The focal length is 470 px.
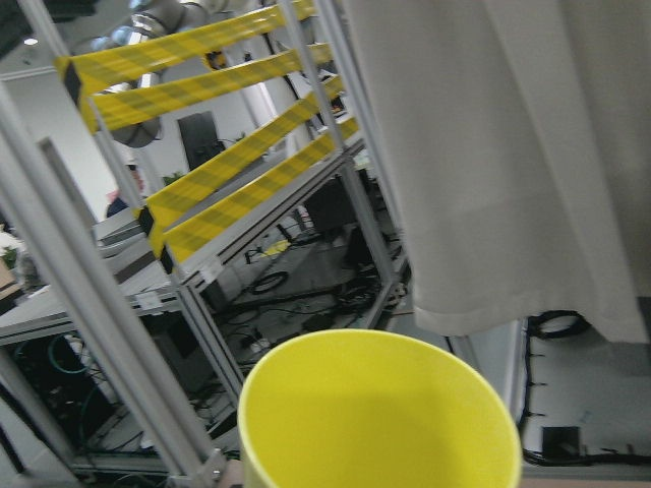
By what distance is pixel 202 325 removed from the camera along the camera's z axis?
126.8cm

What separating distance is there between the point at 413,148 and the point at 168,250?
717 millimetres

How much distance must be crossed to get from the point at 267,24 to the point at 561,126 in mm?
1484

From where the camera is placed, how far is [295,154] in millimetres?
1869

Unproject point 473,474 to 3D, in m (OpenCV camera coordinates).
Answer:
(0.044, 0.068, 0.141)

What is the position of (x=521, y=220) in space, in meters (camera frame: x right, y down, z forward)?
(0.337, -0.044, 0.814)

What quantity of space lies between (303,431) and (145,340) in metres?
0.244

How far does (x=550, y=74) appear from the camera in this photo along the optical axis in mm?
628

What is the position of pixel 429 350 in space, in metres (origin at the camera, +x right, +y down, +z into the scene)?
(0.035, 0.035, 0.158)

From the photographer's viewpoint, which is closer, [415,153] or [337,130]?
[415,153]

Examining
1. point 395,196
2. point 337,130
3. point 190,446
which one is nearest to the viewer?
point 190,446

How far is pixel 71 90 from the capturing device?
3.632 feet

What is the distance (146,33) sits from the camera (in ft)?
4.894

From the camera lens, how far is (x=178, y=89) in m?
1.388

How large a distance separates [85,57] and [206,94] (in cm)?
42.3

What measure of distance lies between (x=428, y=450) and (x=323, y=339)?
52mm

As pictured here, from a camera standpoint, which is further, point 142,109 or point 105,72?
point 142,109

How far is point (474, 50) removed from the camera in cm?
73.1

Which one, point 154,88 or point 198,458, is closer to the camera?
point 198,458

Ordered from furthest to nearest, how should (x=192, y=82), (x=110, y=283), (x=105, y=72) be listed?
(x=192, y=82), (x=105, y=72), (x=110, y=283)

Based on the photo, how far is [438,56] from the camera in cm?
75.7

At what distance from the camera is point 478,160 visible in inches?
31.63

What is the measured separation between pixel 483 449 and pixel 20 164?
1.070 feet
